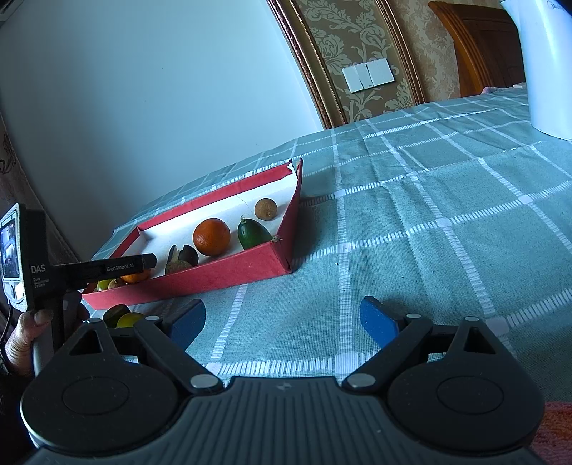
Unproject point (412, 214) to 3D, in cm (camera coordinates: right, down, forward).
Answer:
(11.5, -2.3, 21.8)

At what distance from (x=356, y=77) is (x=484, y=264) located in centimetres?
81.8

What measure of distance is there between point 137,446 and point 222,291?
210mm

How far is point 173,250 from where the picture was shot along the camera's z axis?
0.906 ft

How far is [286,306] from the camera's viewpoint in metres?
0.194

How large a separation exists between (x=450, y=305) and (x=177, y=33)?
104.3 centimetres

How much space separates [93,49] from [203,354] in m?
1.160

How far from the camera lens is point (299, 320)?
6.89 inches

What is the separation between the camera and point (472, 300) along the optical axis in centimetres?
12.7

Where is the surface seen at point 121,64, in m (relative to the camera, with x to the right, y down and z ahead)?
(-0.600, -0.649, 0.695)

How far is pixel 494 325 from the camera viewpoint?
0.107 meters

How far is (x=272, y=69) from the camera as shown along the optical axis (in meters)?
0.778

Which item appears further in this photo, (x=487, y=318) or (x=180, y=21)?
(x=180, y=21)

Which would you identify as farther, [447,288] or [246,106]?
[246,106]

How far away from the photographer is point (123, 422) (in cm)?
3.7

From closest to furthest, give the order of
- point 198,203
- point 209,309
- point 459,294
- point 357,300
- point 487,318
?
point 487,318 → point 459,294 → point 357,300 → point 209,309 → point 198,203

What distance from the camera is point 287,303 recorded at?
196 mm
